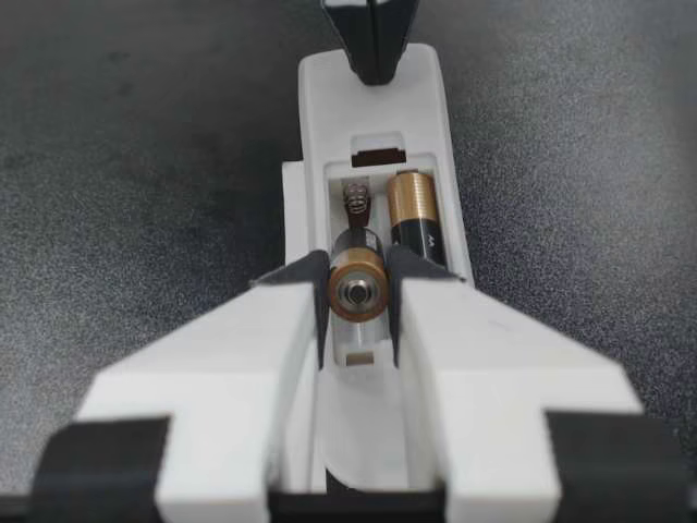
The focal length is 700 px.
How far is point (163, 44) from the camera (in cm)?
26.3
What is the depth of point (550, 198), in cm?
22.2
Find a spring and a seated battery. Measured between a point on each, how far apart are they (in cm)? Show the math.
Spring: at (354, 198), depth: about 20.3 cm
Seated battery: at (416, 218), depth: about 19.4 cm
Offset in the image plane: about 1.8 cm
Depth offset = 20.3 - 19.4 = 0.9 cm
Total distance = sqrt(offset in the image plane^2 + depth offset^2) = sqrt(1.8^2 + 0.9^2) = 2.0 cm
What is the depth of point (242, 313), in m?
0.090
